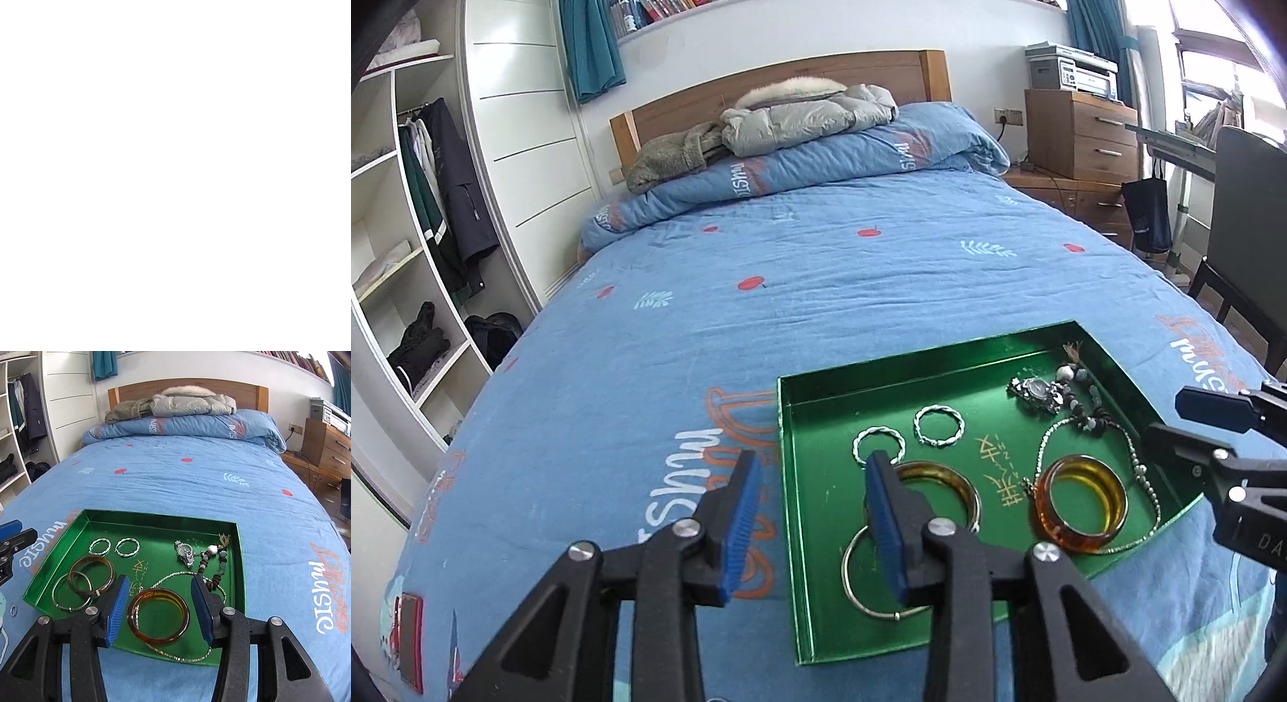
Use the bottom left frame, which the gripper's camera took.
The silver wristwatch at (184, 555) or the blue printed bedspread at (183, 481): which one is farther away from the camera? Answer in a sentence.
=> Between the silver wristwatch at (184, 555) and the blue printed bedspread at (183, 481), the object deeper in the scene is the blue printed bedspread.
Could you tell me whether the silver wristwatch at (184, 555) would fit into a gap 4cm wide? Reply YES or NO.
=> YES
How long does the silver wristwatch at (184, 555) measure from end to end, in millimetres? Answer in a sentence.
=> In real life, the silver wristwatch at (184, 555) is about 43mm long.
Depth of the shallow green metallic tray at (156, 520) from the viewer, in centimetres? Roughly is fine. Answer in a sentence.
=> The shallow green metallic tray at (156, 520) is at a depth of 30cm.
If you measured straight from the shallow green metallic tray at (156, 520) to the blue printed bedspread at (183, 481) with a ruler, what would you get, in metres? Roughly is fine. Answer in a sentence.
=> Taking depth into account, the shallow green metallic tray at (156, 520) and the blue printed bedspread at (183, 481) are 0.22m apart.
